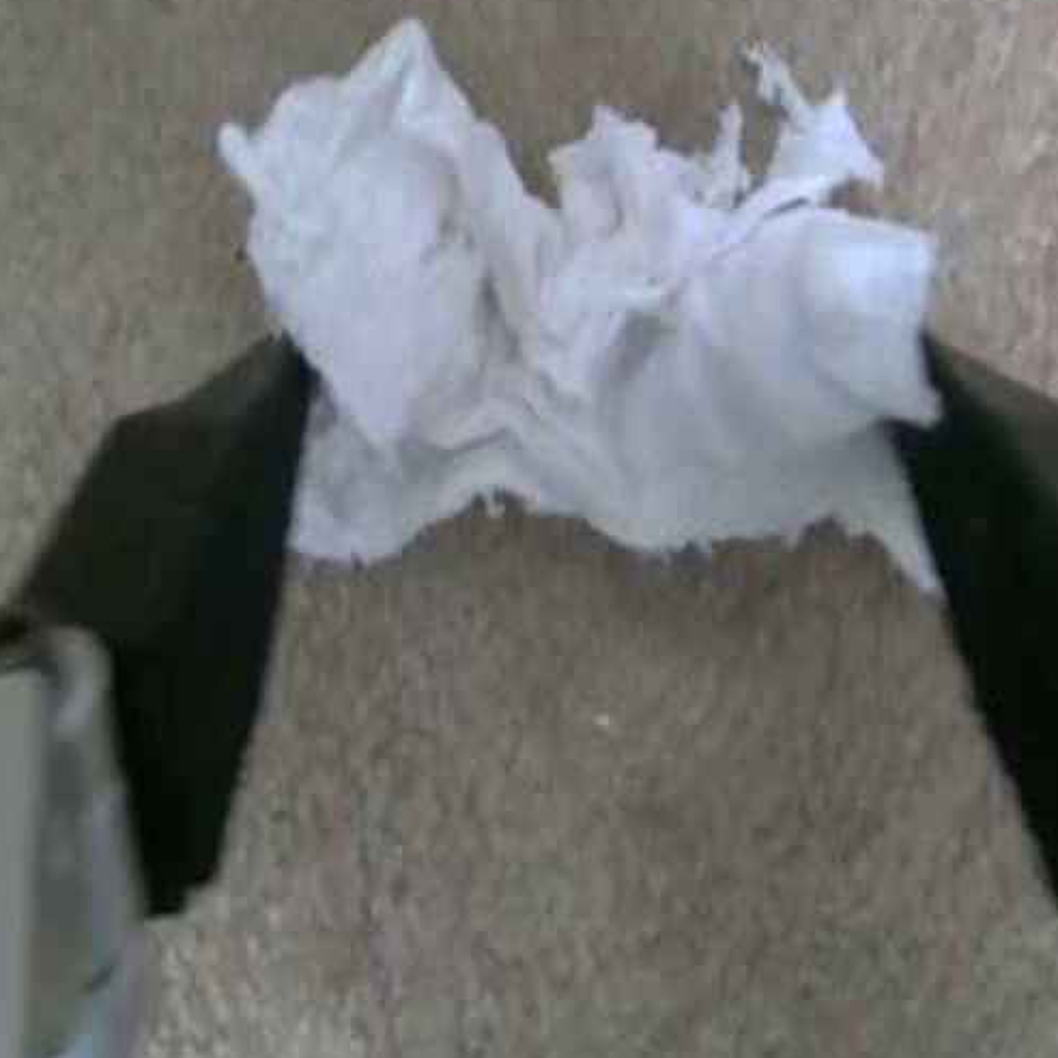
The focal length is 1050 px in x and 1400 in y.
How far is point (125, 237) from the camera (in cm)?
13.4
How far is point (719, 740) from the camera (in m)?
0.14
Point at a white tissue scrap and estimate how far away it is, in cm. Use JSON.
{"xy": [667, 358], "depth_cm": 11.4}
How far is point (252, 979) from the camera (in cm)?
13.4
